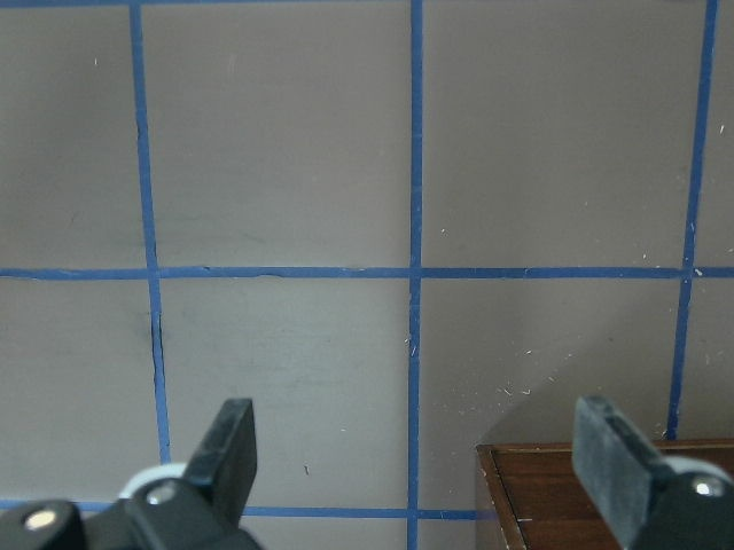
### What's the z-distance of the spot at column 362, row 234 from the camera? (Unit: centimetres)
47.1 centimetres

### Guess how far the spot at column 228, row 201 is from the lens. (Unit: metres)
0.471 metres

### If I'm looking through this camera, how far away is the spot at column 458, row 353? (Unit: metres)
0.485 metres

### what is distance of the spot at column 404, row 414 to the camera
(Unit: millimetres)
495 millimetres

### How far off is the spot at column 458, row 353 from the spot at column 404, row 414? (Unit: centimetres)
7.6 centimetres

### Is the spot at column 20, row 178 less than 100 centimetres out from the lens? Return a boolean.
True

